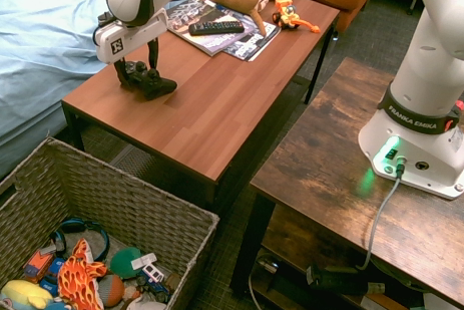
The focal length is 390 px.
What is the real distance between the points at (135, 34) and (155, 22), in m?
0.065
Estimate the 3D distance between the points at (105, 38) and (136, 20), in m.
0.151
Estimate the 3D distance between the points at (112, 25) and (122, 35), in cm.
3.2
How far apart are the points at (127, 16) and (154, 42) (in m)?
0.257
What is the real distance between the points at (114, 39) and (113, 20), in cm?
4.1
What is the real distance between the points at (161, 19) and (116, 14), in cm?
23.3
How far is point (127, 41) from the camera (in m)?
0.906
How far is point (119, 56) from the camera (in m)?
0.907
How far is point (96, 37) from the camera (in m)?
0.852
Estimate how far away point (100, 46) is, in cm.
86.6
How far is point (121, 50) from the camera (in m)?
0.904
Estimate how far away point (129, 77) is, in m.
0.973
